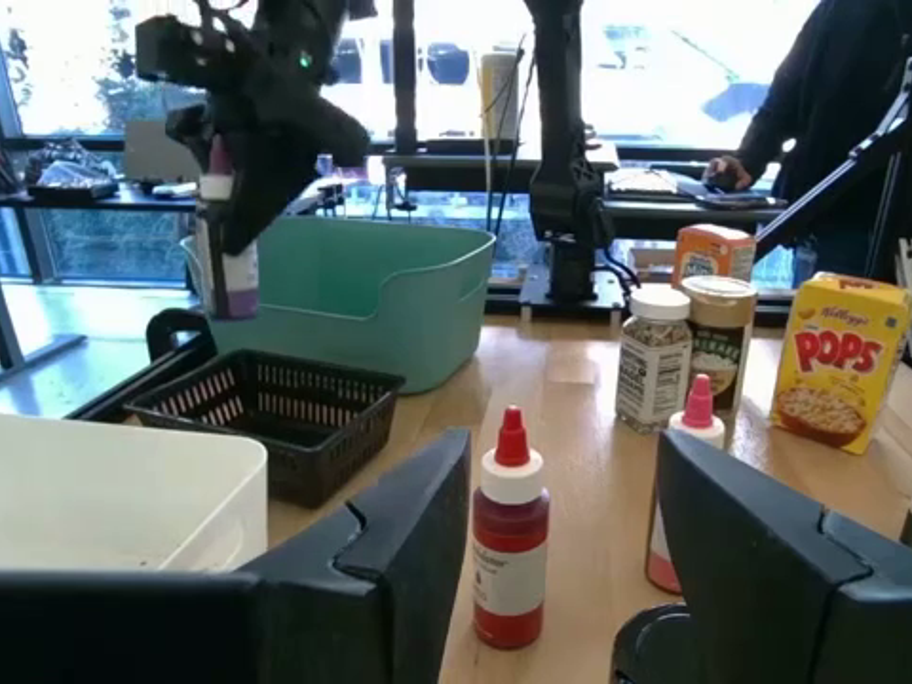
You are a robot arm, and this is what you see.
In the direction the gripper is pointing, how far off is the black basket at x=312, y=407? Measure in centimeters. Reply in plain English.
Roughly 34.1 centimeters ahead of the tips.
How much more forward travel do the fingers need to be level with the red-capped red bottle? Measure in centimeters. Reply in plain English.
Something like 12.8 centimeters.
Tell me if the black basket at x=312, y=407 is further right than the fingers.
No
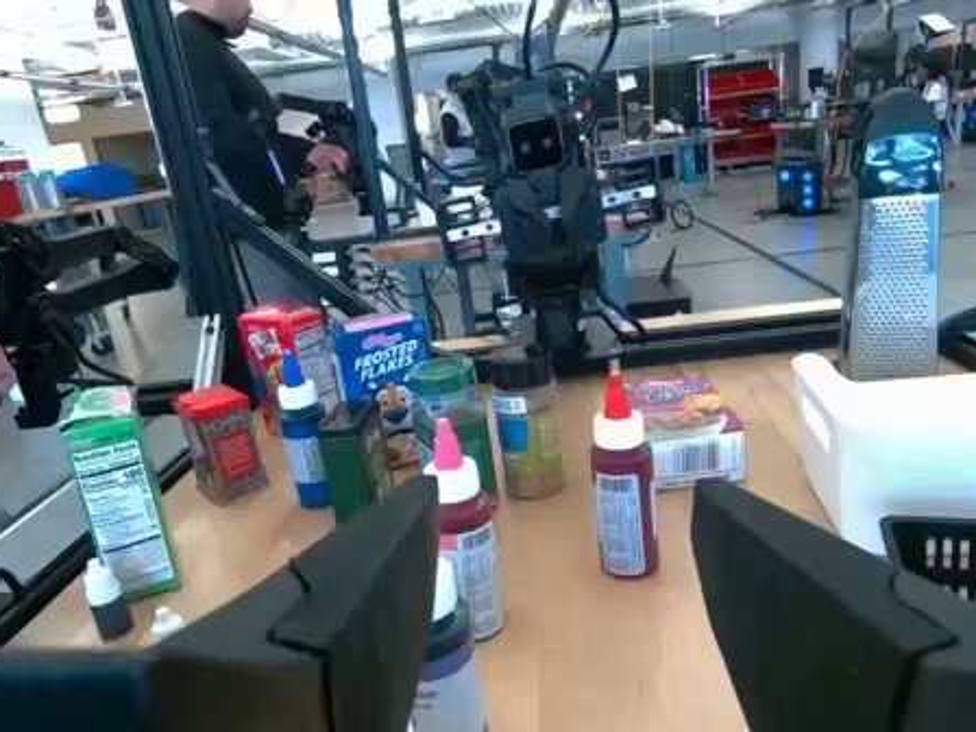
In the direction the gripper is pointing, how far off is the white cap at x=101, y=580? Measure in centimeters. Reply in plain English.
Roughly 24.9 centimeters ahead of the tips.
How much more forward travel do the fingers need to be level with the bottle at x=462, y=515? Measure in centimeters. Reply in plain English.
Something like 21.1 centimeters.
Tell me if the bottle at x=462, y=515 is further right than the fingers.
No
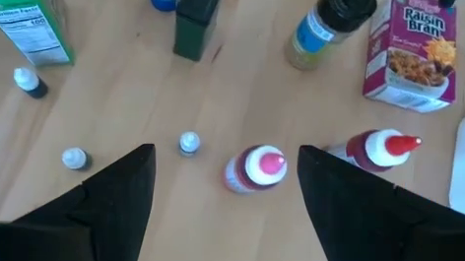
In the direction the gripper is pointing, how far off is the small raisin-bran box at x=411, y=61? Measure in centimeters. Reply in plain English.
Roughly 22.8 centimeters ahead of the tips.
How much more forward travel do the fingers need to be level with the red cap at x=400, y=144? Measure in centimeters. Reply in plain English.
Something like 11.0 centimeters.
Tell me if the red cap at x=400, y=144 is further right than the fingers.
Yes
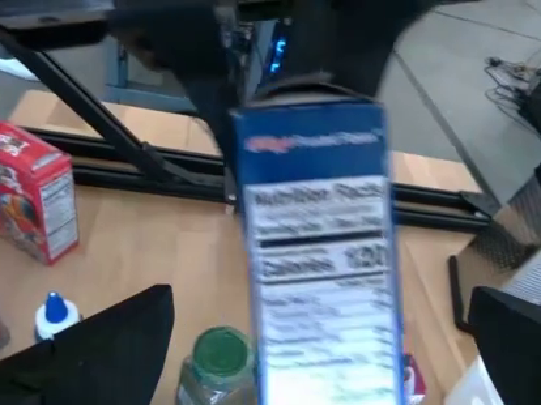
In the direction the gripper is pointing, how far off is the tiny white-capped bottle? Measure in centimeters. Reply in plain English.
Roughly 15.7 centimeters ahead of the tips.
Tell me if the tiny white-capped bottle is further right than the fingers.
No
